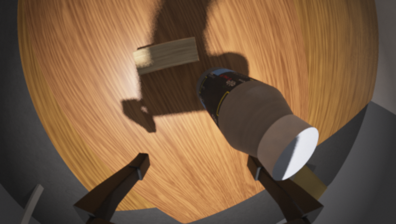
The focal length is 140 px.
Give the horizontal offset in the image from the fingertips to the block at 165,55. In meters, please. Left 0.028 m
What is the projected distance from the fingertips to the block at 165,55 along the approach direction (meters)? About 0.014 m
